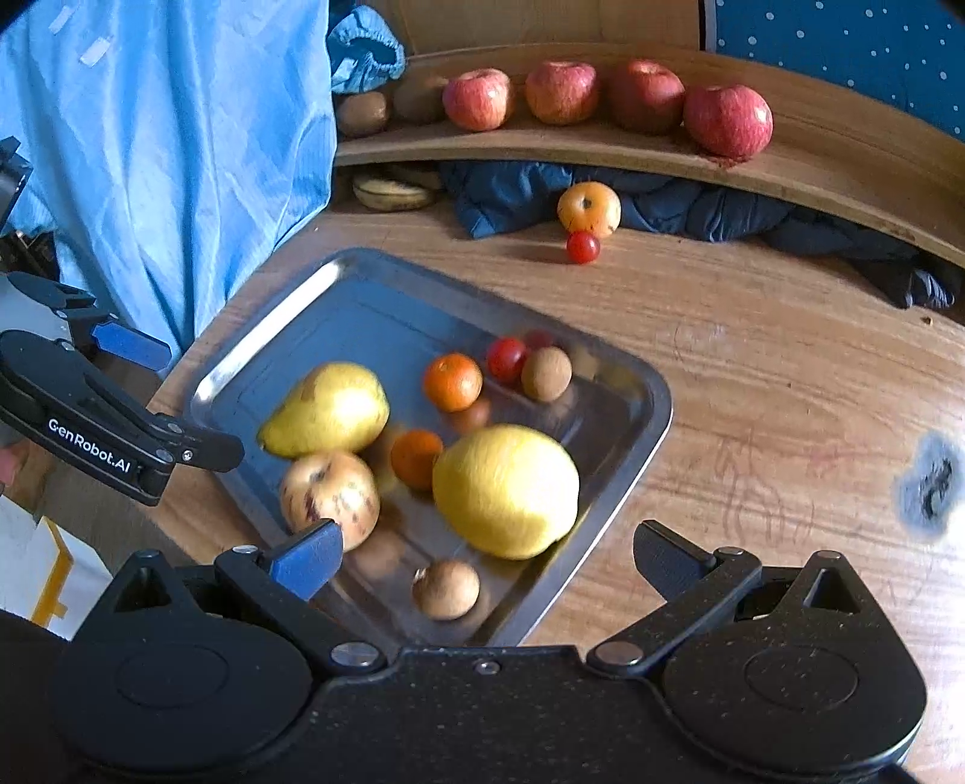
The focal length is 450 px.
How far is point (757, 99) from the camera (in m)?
0.214
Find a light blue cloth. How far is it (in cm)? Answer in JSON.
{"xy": [175, 129], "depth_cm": 26.4}
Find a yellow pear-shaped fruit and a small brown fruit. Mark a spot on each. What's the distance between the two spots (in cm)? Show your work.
Yellow pear-shaped fruit: pixel (504, 485), depth ≈ 17.3 cm
Small brown fruit: pixel (447, 586), depth ≈ 17.8 cm
Offset in the image plane ≈ 5.0 cm
Depth offset = 17.8 - 17.3 = 0.5 cm
Distance = sqrt(offset in the image plane^2 + depth offset^2) = sqrt(5.0^2 + 0.5^2) = 5.0 cm
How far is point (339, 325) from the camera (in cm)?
31.6
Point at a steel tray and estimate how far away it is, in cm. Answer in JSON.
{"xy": [370, 309], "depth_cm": 31.9}
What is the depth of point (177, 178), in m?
0.295
